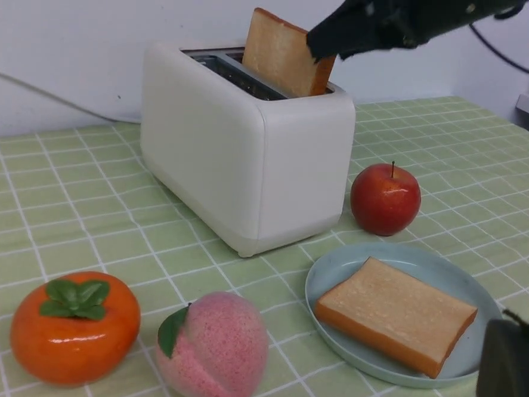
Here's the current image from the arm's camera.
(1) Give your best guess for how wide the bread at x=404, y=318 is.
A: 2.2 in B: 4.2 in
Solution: B
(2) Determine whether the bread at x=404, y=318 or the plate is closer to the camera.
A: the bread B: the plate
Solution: A
